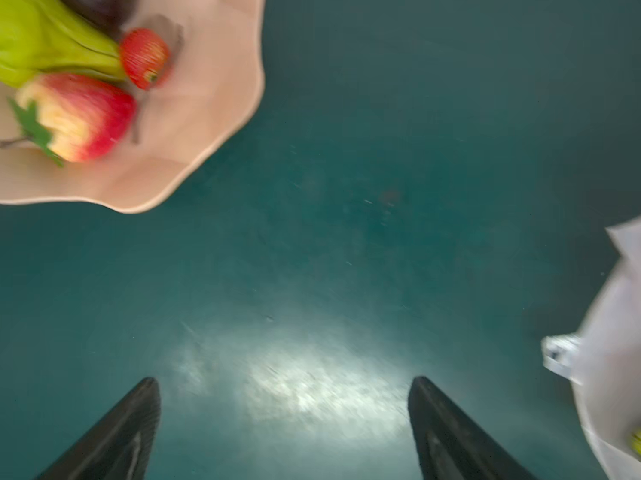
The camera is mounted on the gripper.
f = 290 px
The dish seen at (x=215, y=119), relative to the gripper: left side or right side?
left

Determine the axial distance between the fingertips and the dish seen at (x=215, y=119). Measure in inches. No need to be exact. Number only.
7

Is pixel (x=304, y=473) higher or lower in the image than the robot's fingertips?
lower

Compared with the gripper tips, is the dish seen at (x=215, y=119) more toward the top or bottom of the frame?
top

